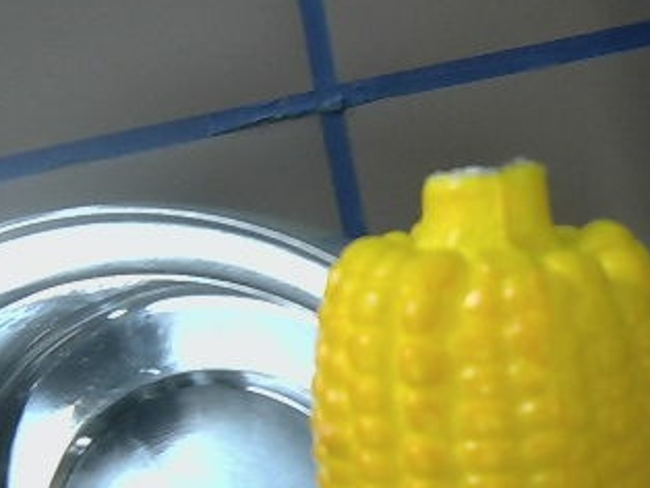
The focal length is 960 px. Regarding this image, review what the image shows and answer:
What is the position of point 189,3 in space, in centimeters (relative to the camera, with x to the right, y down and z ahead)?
(-5.4, -9.7, 40.7)

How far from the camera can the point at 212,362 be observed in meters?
0.36

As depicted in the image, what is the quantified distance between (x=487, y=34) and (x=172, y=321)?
170 mm

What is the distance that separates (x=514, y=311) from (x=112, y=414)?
0.28 m

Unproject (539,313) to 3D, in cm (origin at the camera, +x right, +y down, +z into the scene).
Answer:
(2.6, 0.8, 11.3)

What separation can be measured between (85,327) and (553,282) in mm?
252

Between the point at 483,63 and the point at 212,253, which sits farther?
the point at 483,63

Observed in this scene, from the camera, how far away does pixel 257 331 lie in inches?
13.55

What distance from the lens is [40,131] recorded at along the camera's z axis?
413 mm

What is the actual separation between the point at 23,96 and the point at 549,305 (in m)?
0.34

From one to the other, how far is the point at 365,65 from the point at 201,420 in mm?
156

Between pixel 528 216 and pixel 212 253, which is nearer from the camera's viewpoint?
pixel 528 216

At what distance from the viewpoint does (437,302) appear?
0.12m

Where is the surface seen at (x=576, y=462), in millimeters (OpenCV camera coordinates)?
(30, 26, 112)

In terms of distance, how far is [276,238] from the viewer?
0.872 ft

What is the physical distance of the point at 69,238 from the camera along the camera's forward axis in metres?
0.28

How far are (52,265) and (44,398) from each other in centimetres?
9.3

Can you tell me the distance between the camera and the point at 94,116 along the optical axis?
41.0cm

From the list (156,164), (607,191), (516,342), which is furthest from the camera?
(156,164)

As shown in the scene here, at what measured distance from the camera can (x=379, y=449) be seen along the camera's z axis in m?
0.12

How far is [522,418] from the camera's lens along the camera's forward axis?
0.11m

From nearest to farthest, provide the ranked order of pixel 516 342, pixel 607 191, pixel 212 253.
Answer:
pixel 516 342, pixel 212 253, pixel 607 191

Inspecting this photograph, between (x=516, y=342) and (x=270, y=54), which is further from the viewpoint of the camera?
(x=270, y=54)
